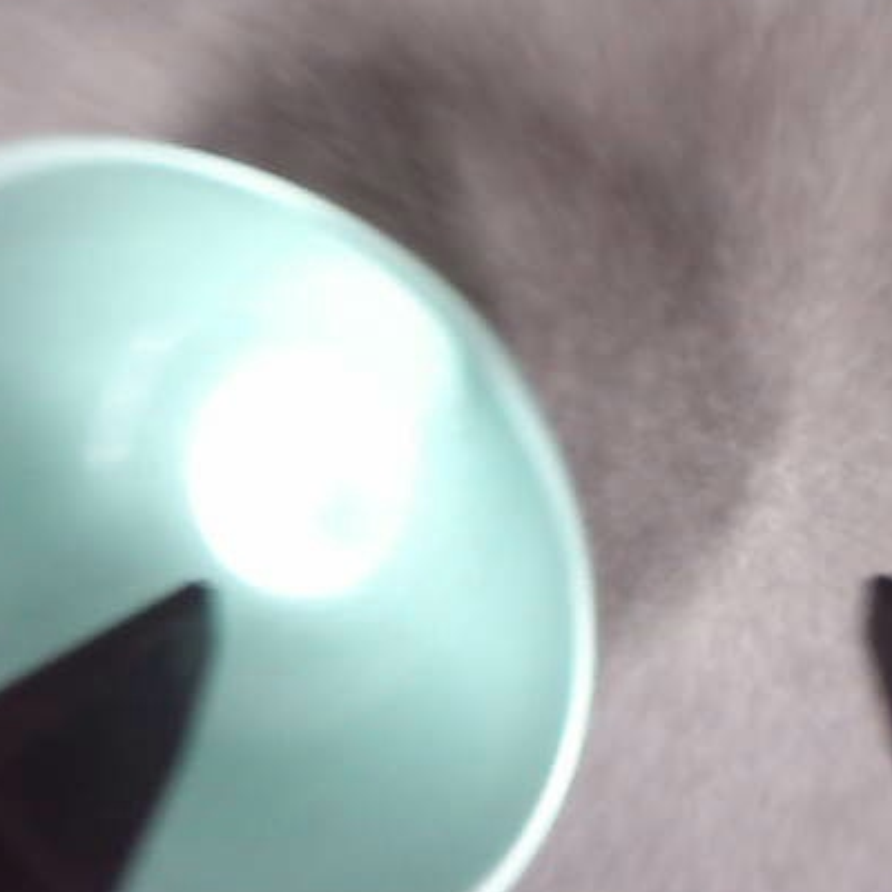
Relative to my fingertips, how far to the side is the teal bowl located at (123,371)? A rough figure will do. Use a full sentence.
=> Lining my fingers up with the teal bowl takes a sideways move of 7 cm to the left.
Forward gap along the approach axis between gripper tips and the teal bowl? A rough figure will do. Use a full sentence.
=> To be level with the teal bowl, the gripper must still advance 6 cm.
